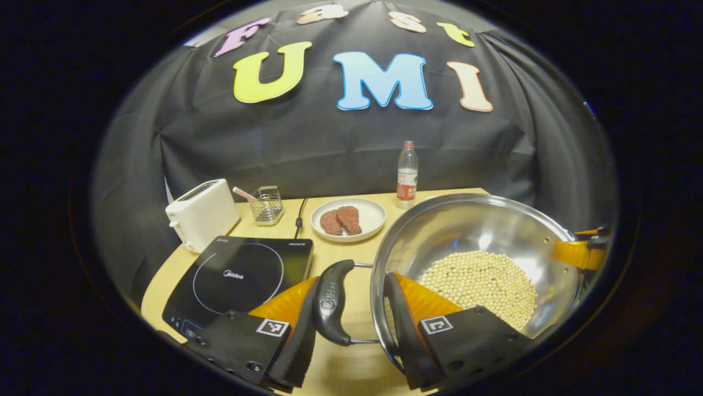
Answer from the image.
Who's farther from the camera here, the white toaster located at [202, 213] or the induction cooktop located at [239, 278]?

white toaster

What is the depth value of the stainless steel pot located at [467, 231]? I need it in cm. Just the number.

20.5

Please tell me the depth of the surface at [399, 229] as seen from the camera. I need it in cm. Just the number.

16.6

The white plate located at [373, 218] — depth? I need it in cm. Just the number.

48.7

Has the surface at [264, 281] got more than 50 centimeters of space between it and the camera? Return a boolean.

false

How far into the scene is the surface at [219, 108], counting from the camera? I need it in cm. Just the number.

44.8

